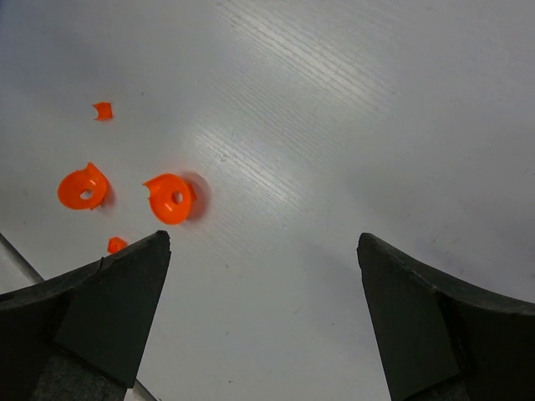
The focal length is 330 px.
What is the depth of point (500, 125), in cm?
21.0
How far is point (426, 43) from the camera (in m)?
0.220
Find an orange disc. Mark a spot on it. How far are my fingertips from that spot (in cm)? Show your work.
Where the fingertips would meet: at (262, 239), depth ≈ 14.9 cm
Orange disc: at (82, 190), depth ≈ 35.3 cm
Ahead = object depth - fingertip depth = 35.3 - 14.9 = 20.4 cm
Right of the fingertips ≈ -20.3 cm
Down from the fingertips ≈ -2.8 cm
Straight-line distance = √(ahead² + right² + down²) = √(20.4² + (-20.3)² + (-2.8)²) = 28.9 cm
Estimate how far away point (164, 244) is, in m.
0.145
